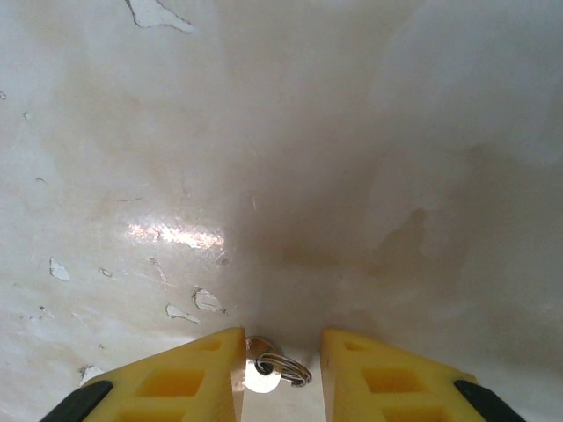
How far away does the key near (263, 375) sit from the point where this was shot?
Its depth is about 0.099 m.

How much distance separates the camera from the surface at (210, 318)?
It's 0.098 m away.

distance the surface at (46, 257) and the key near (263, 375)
That's roughly 0.074 m.

